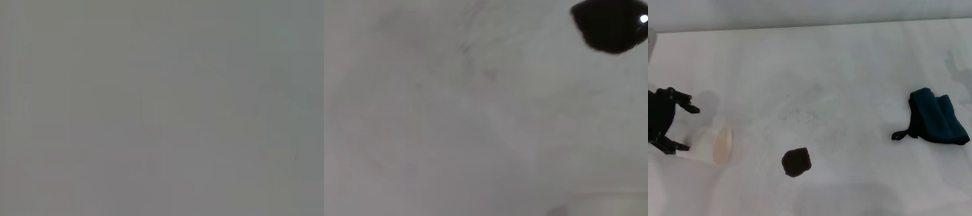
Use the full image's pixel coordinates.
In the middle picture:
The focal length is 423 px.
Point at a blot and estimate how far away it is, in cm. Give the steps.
Pixel: (613, 20)
Endpoints: (582, 37), (647, 4)
Span in the image = √((647 − 582)² + (37 − 4)²) = 73 px
True span ≈ 5.5 cm
Depth = focal length × true span / span in the image = 423 × 5.5 / 73 = 31.9 cm
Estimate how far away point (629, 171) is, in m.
0.28
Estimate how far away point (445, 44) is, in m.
0.35
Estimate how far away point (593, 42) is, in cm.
32.1
